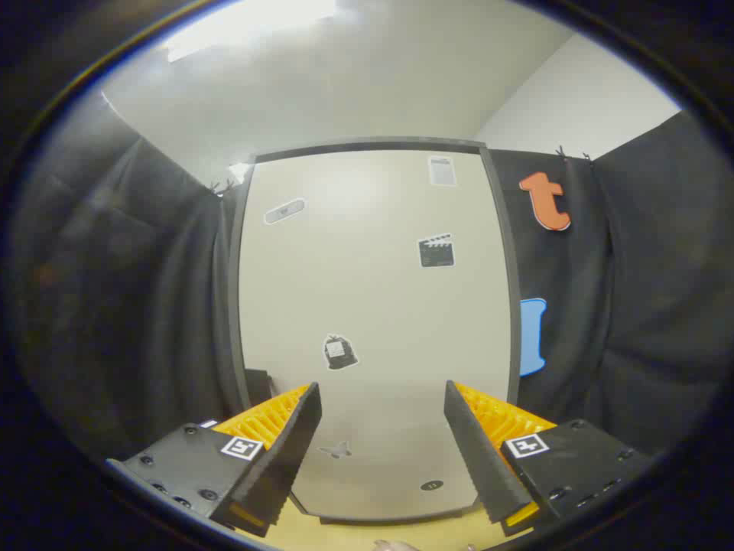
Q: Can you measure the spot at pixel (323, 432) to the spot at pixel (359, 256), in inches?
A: 10.6 in
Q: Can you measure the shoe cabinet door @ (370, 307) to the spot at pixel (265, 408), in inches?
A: 7.9 in
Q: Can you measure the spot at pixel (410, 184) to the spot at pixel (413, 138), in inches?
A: 4.4 in
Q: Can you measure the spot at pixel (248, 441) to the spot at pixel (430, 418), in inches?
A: 10.7 in
